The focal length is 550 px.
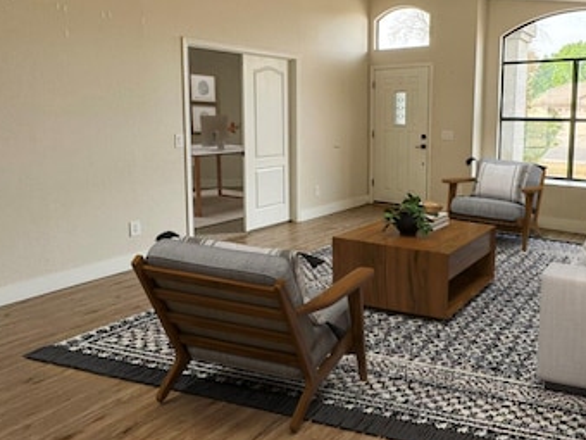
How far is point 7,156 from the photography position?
13.0ft

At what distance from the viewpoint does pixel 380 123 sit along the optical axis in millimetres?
7595

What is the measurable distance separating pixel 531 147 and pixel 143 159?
15.4ft

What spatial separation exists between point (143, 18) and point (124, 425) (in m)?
3.32

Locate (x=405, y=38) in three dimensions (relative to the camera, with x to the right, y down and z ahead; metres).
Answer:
(1.55, -2.48, 7.23)

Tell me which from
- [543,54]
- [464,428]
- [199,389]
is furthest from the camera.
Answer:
[543,54]

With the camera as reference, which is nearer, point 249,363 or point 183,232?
point 249,363

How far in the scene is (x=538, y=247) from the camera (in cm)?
539

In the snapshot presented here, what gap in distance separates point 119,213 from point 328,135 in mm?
3118

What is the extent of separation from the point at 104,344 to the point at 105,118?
1917 millimetres

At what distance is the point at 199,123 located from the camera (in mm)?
8491

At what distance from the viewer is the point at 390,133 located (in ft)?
24.7

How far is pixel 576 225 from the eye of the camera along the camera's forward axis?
615 centimetres

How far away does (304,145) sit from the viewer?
262 inches

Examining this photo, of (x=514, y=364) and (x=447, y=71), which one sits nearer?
(x=514, y=364)

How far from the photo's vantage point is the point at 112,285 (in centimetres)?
448

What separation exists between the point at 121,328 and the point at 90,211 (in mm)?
1292

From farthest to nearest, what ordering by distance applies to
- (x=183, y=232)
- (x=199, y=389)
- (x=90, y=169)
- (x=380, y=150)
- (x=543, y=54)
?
1. (x=380, y=150)
2. (x=543, y=54)
3. (x=183, y=232)
4. (x=90, y=169)
5. (x=199, y=389)

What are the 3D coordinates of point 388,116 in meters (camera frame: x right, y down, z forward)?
(1.34, -1.45, 7.48)

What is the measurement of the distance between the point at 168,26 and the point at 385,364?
3452 mm

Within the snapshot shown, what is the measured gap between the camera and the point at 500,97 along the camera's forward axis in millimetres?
6799

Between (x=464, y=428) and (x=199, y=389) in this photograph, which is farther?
(x=199, y=389)

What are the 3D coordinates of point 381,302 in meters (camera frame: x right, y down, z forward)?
(0.61, 0.55, 3.76)
